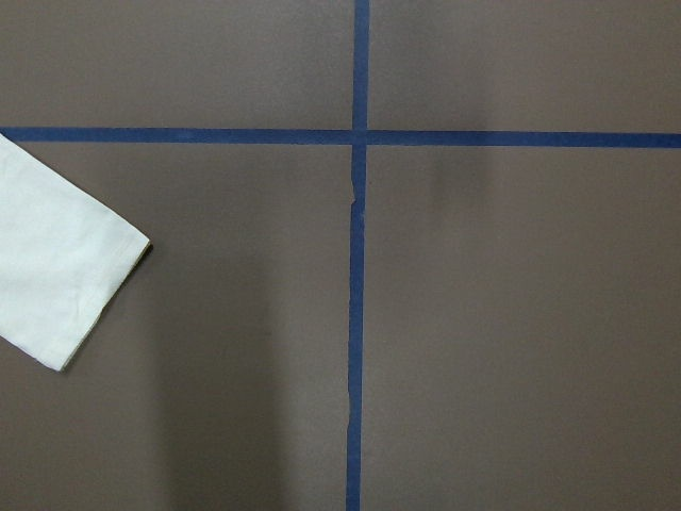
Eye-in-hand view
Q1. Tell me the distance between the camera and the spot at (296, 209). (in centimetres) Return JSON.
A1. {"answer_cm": 34.3}

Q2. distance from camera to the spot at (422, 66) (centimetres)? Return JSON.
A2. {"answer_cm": 33.5}

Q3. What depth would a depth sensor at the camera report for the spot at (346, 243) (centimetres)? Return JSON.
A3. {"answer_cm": 34.5}

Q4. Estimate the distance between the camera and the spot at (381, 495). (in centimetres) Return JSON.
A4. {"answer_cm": 35.6}

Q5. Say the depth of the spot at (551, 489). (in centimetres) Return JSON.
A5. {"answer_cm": 35.5}

